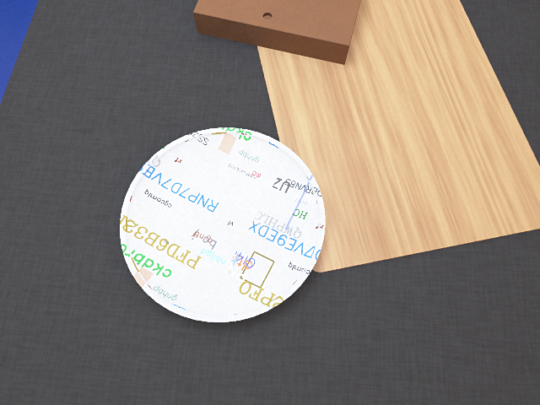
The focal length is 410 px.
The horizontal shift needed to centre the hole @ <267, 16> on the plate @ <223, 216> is 18.5 centimetres.
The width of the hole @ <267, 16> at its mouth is 0.8 centimetres.
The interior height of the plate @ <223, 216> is 0.9 centimetres.
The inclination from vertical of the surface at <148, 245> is 71°.
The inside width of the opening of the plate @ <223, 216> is 14.5 centimetres.
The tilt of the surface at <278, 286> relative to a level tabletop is 24°.
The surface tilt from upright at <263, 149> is 66°.
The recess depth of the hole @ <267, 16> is 0.3 centimetres.
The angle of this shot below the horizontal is 69°.
